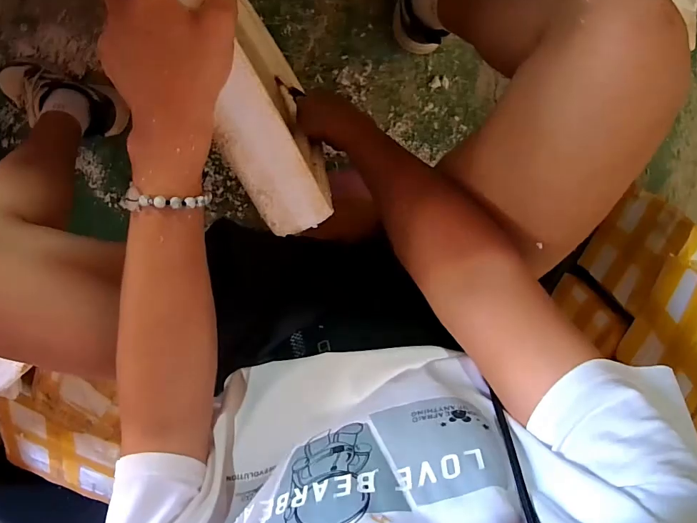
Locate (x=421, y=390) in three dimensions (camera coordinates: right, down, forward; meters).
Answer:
(0.058, 0.098, 0.324)

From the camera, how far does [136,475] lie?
0.915ft

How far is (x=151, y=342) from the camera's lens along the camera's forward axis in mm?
294

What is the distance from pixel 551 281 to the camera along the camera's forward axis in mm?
952

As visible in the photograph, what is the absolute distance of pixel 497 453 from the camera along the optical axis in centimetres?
25.5

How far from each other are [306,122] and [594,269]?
757 mm

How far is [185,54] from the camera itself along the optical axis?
0.237 m

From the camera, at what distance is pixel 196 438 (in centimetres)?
32.4

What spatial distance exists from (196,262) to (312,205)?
0.327 feet

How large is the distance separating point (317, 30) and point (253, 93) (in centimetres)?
45.6

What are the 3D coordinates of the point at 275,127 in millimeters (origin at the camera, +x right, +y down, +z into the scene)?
(-52, -97, 306)

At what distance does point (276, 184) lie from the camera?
1.063ft

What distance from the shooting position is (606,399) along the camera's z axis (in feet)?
0.748

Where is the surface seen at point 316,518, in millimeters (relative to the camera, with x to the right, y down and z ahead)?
(-12, 163, 244)

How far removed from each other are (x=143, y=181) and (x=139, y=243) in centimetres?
4.5

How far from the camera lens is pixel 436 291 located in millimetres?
352
